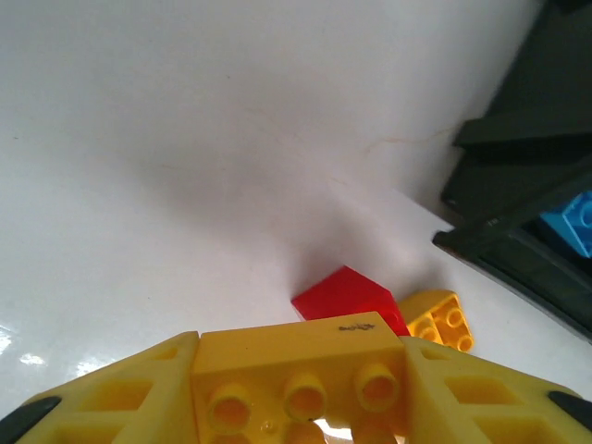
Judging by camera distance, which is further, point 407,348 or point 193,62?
point 193,62

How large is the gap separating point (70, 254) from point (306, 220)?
94 mm

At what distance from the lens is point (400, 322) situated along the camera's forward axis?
0.137 meters

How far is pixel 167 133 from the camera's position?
0.140 meters

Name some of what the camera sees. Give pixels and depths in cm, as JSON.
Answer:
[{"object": "matte white table", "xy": [185, 140], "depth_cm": 14.3}, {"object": "orange-yellow brick", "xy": [443, 319], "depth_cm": 16.9}, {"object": "red brick", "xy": [346, 295], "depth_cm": 14.7}, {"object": "light-blue brick", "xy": [568, 217], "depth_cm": 18.2}, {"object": "yellow brick", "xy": [278, 362], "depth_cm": 7.3}]

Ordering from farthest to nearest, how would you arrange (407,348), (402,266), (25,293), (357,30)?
(402,266) → (357,30) → (25,293) → (407,348)

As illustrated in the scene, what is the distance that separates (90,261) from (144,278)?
2.1cm

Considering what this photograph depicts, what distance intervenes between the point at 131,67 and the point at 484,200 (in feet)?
0.485

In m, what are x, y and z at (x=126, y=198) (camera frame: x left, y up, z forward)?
(0.065, 0.009, 0.139)

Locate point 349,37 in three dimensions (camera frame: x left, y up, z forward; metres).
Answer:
(-0.023, 0.080, 0.157)

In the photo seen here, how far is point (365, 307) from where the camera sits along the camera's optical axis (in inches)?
5.34

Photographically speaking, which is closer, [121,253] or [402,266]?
[121,253]

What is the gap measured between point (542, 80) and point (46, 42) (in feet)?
0.626

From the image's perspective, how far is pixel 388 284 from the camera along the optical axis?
180mm

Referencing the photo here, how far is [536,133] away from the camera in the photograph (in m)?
0.131

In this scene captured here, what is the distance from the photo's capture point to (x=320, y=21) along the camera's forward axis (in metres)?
0.152

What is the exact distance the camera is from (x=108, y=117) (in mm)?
134

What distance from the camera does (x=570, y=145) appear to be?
4.79 inches
